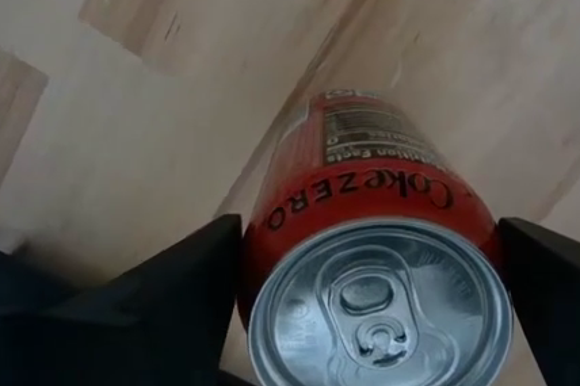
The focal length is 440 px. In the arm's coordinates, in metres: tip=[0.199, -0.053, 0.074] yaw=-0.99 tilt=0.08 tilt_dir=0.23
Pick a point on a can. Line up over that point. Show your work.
Can: pixel (374, 309)
Going straight down, the gripper lands at: (380, 239)
Gap right in the picture: about -0.003 m
Gap up in the picture: about -0.006 m
Picture right, in the arm's axes = (cos(yaw), sin(yaw)) = (cos(-0.99), sin(-0.99)) = (0.549, -0.836)
Picture up, in the arm's axes = (-sin(yaw), cos(yaw)) = (0.836, 0.549)
Move = gap right * picture right + gap up * picture up = -0.003 * (0.549, -0.836) + (-0.006) * (0.836, 0.549) = (-0.007, -0.001) m
Goal = tip + move = (0.199, -0.053) + (-0.007, -0.001) = (0.192, -0.054) m
Length of the move = sqrt((-0.007)^2 + (-0.001)^2) = 0.007 m
Already lined up (within 0.02 m)? 0.007 < 0.02, so yes
